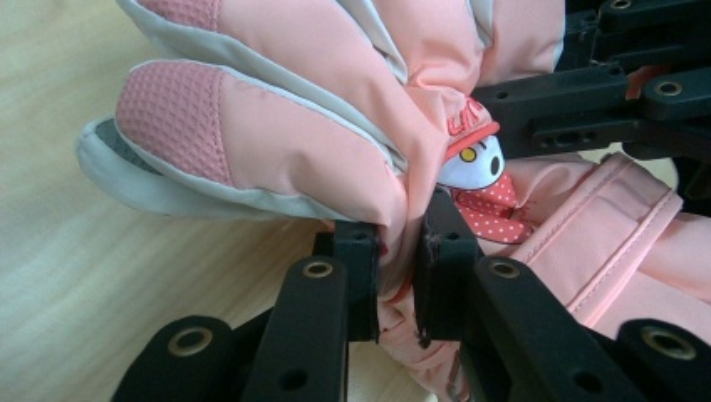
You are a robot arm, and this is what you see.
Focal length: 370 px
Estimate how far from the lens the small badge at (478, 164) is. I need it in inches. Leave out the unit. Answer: 3.5
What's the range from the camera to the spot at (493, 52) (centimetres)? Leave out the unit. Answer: 8.8
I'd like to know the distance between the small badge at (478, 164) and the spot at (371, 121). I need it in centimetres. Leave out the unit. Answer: 2.9
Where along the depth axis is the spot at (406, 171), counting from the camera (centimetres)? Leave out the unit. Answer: 8.6
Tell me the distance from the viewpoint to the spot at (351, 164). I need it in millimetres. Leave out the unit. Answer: 79
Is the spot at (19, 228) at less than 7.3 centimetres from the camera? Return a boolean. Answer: false
